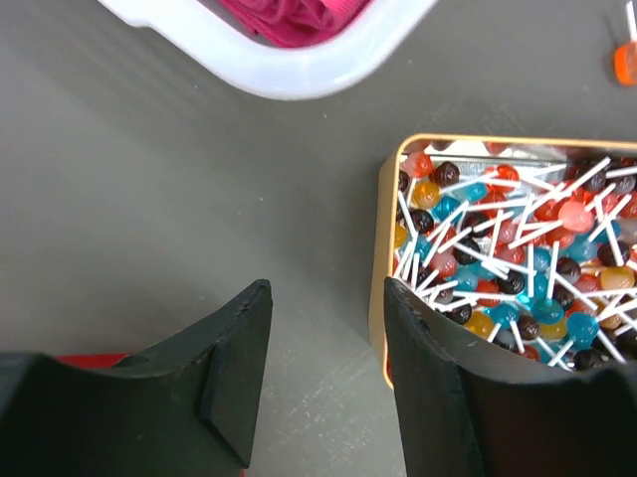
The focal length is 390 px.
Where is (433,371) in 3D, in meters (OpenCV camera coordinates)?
(0.022, 0.026, 0.077)

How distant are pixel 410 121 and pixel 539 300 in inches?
4.66

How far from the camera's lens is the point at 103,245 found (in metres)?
0.220

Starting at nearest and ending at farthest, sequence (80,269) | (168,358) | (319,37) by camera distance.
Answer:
(168,358)
(319,37)
(80,269)

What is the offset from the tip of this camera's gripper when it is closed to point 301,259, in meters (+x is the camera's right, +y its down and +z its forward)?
(-0.014, -0.007, 0.070)

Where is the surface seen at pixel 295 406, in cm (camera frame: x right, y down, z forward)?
(-1.6, 9.7, 22.3)

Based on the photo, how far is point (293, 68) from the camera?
112 mm

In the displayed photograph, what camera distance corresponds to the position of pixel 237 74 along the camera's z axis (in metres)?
0.112

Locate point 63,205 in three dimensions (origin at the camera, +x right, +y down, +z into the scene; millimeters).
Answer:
(-148, -19, 219)

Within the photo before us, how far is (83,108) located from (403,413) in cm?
22.6

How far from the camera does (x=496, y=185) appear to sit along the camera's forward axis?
0.658ft

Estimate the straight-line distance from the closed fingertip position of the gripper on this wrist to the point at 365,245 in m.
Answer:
0.075

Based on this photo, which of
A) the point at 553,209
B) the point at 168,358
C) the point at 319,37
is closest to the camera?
the point at 168,358

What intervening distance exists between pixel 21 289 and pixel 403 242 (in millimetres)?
218

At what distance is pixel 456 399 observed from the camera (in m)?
0.063

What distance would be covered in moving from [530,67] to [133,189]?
232 mm

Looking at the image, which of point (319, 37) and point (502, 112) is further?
point (502, 112)

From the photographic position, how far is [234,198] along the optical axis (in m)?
0.218

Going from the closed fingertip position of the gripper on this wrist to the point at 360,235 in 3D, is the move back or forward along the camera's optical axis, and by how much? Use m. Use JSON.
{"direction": "forward", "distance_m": 0.069}

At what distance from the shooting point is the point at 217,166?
21.7cm

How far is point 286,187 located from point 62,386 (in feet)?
0.604

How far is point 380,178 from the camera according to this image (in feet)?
0.693

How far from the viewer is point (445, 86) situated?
21.4cm

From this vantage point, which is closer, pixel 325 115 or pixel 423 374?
pixel 423 374

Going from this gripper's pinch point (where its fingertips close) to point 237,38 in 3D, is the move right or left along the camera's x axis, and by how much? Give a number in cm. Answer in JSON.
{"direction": "left", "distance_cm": 2.6}

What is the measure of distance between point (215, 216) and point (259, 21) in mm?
102

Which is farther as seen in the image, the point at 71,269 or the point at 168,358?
the point at 71,269
